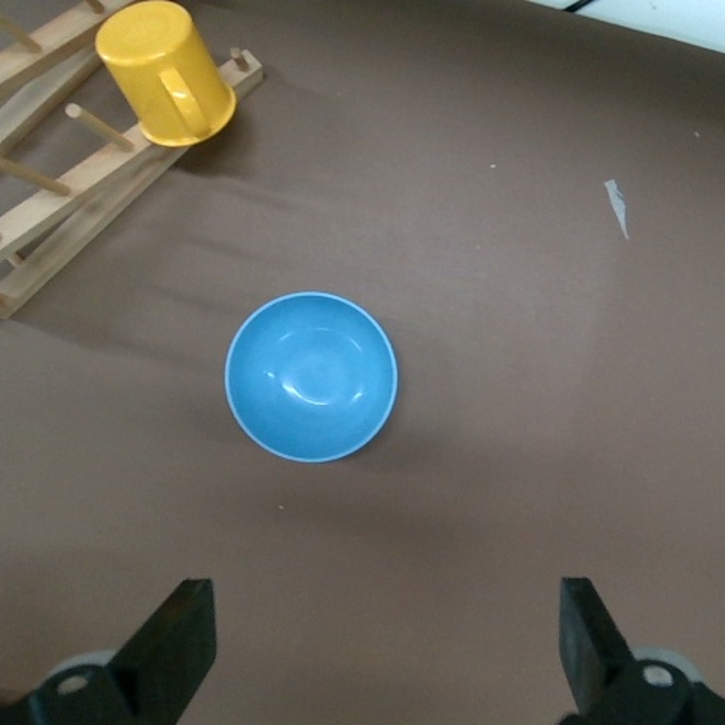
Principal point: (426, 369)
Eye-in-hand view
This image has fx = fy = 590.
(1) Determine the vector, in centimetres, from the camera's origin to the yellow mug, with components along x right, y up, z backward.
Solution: (-17.0, 19.7, -38.5)
